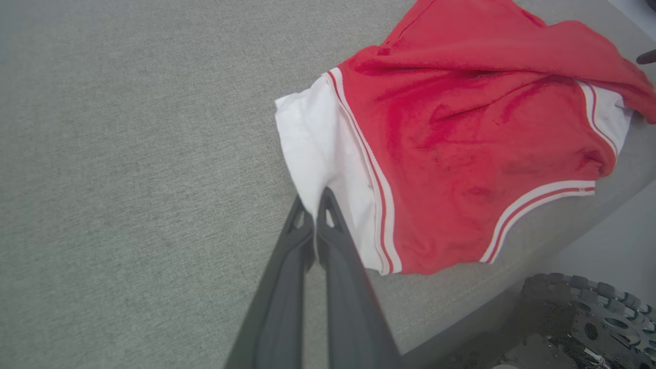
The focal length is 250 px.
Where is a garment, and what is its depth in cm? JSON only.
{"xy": [461, 127], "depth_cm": 22.4}
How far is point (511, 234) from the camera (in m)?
0.216
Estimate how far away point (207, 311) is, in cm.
15.8
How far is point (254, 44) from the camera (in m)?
0.241
